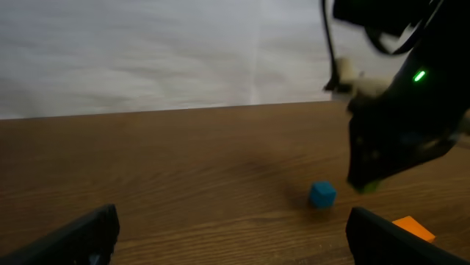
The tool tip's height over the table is 18.1 cm.
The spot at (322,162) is 0.0 cm above the table.
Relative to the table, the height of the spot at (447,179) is 0.0 cm.
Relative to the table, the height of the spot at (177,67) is 11.1 cm.
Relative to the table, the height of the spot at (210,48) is 15.6 cm.
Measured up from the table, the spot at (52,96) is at 4.9 cm.
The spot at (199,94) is 3.7 cm above the table.
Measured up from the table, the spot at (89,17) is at 21.7 cm.
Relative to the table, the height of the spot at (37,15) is 21.7 cm.
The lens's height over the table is 25.8 cm.
